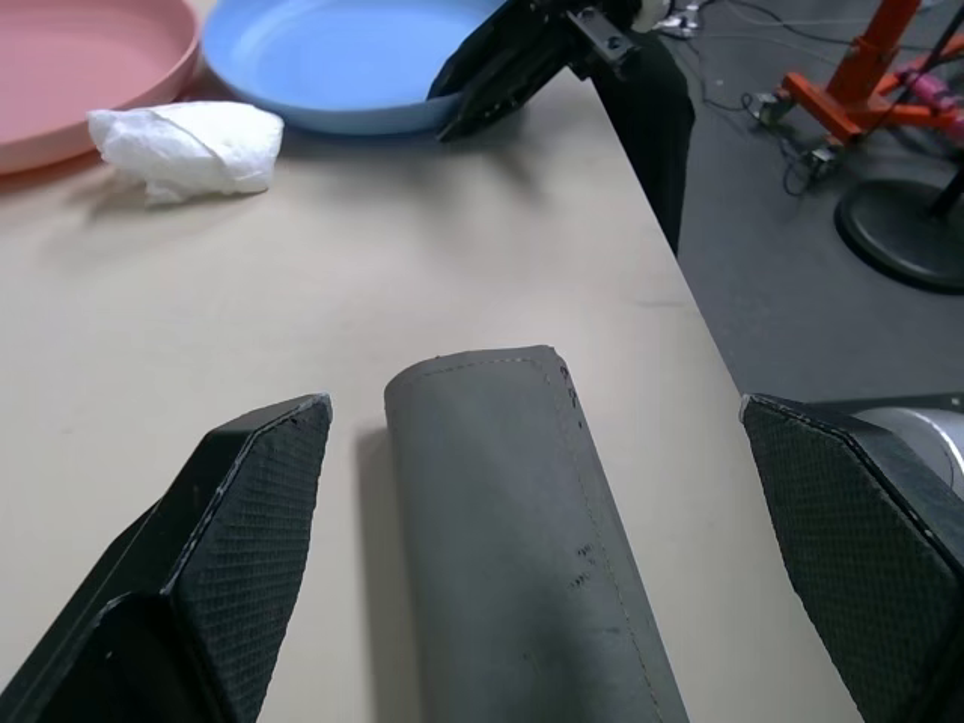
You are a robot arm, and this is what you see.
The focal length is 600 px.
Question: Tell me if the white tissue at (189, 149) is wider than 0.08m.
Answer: No.

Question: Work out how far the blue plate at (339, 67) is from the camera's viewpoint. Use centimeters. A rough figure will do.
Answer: The camera is 34cm from the blue plate at (339, 67).

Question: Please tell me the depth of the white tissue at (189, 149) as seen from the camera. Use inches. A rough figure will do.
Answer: That's 10in.

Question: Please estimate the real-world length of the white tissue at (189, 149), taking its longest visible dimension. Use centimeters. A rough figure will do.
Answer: 7cm end to end.

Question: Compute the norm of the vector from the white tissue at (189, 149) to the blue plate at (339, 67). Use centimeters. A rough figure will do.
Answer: Estimated: 13cm.

